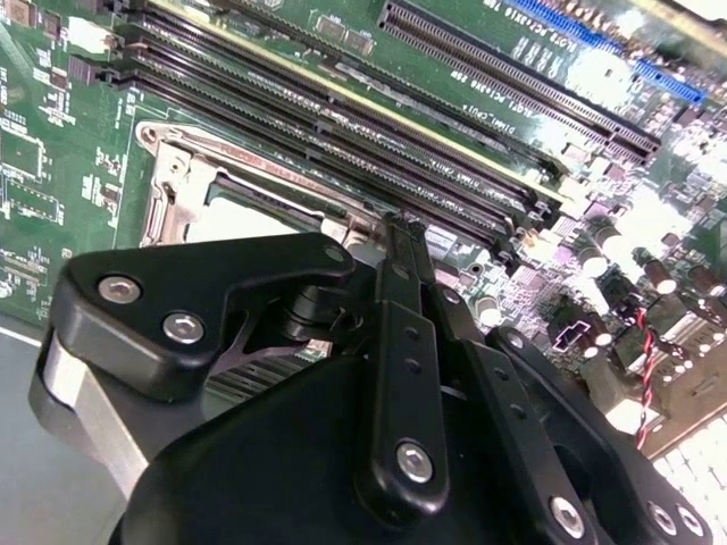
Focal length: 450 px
Question: Would you say the cpu at [244, 216] sits under 20 cm away from the camera? Reply YES or NO.
Answer: YES

Question: Tell me the distance from the viewpoint to the spot at [309, 257]. (in cm)
Answer: 10.8 cm

Question: Give an estimate of the distance between the spot at [725, 182] and the spot at [398, 235]. (in cm)
Answer: 10.6 cm

